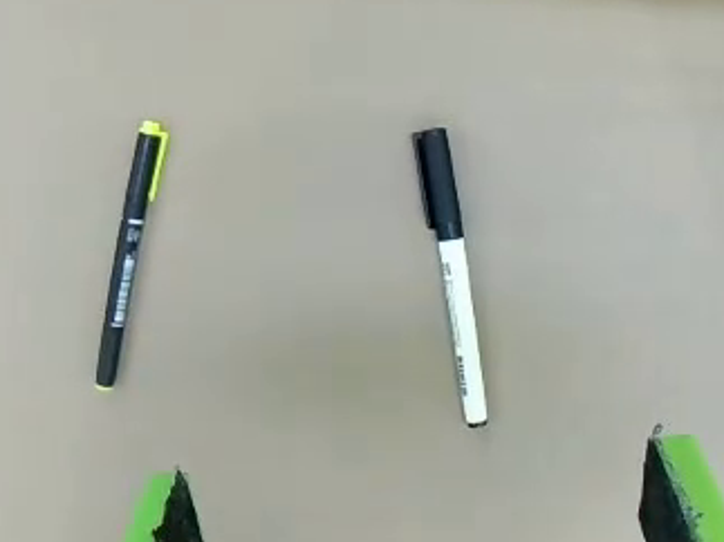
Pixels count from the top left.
From the viewpoint of this photo, the point at (113,77) is 15.0 inches away.
As the crow flies, the point at (395,310) to the point at (16,487) is 9.1 inches.
The point at (395,310) sits 14.8 inches from the camera.
The estimated depth of the point at (308,505) from the camera is 15.4 inches.
Measured from the camera, the point at (608,502) is 14.7 inches away.
The camera depth at the point at (610,343) is 14.4 inches.
Between the point at (113,77) and the point at (610,343), the distance is 10.8 inches.
